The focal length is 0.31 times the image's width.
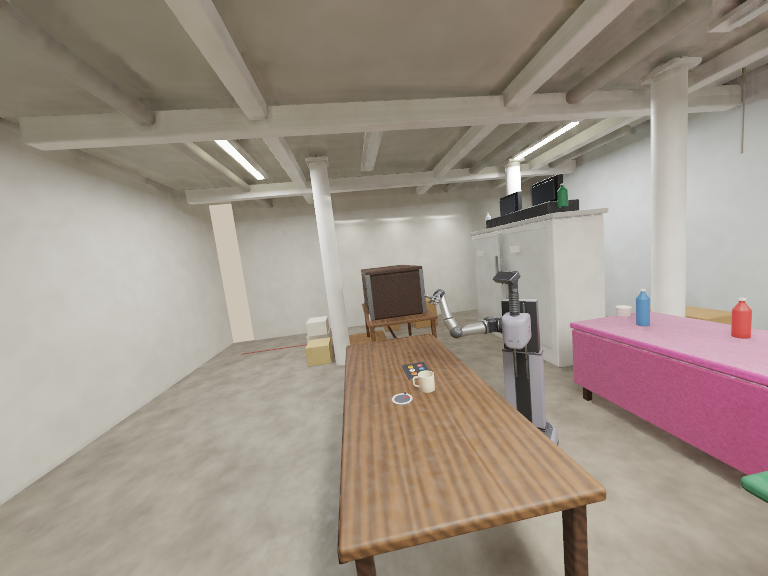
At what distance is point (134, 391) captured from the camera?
3.535 meters

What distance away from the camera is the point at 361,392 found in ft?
5.718

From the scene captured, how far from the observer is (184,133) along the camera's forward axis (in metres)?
2.510

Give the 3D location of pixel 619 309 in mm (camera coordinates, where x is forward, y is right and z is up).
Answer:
(2665, 2328, -213)

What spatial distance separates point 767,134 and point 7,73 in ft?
23.738

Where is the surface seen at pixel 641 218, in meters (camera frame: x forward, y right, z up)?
(4.467, 4.268, 1.152)

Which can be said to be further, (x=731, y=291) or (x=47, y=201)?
(x=731, y=291)

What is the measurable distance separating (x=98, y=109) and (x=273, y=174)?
2362 millimetres

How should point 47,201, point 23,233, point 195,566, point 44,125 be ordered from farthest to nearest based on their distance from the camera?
point 47,201 > point 23,233 > point 44,125 > point 195,566

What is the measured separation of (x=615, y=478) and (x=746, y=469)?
62.2 centimetres

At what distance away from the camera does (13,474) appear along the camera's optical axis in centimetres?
225.5

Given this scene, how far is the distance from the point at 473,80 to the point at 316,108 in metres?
1.600

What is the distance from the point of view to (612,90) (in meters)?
3.000

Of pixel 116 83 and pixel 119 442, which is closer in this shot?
pixel 116 83

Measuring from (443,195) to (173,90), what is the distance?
5516 millimetres

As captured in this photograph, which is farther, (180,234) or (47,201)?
(180,234)

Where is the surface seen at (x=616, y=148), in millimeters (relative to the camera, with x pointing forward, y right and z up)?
(4725, 4076, 2445)

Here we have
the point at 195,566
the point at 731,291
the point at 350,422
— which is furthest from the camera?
the point at 731,291

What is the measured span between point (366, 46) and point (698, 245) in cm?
502.0

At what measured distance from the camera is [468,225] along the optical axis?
22.587 feet

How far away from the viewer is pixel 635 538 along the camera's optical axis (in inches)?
56.10

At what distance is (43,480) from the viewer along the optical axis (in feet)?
7.843

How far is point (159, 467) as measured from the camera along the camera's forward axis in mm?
2389
